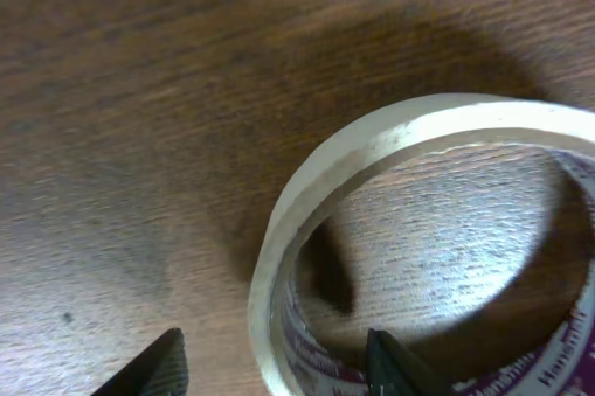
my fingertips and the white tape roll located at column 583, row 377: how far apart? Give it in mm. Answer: 73
